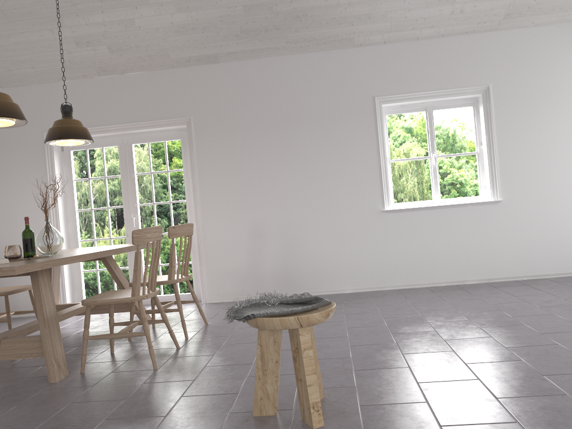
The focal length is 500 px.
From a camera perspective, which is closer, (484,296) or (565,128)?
(484,296)

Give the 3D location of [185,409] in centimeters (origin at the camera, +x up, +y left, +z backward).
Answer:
(-95, 49, -240)

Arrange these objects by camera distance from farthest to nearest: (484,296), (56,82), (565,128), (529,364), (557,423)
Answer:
(56,82) > (565,128) > (484,296) > (529,364) > (557,423)

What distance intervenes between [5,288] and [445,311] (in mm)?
3899

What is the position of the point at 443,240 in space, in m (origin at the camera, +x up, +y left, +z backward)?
(-0.28, -1.68, -5.29)

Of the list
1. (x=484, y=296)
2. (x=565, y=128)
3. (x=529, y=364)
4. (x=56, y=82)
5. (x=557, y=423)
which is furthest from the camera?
(x=56, y=82)

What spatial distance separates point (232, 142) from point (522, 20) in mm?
3283

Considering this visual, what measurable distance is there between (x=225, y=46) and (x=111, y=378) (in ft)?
11.9

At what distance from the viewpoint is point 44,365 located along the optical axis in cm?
346

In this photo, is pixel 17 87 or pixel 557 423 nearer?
pixel 557 423

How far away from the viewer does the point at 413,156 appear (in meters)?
5.52

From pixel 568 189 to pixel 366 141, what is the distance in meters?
2.16

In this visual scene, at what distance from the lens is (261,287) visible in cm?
546

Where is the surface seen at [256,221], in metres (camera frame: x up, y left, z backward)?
(-0.08, 0.32, -5.45)

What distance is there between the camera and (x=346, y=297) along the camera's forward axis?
5.10 metres

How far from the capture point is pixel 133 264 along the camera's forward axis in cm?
578

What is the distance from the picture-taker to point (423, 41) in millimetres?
5296

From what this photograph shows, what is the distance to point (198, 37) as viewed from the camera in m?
5.20

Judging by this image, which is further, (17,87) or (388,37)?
(17,87)

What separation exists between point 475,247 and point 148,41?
4.09 meters

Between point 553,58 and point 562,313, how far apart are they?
2925mm

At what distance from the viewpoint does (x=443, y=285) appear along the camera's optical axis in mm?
5282

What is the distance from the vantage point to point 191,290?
14.1ft
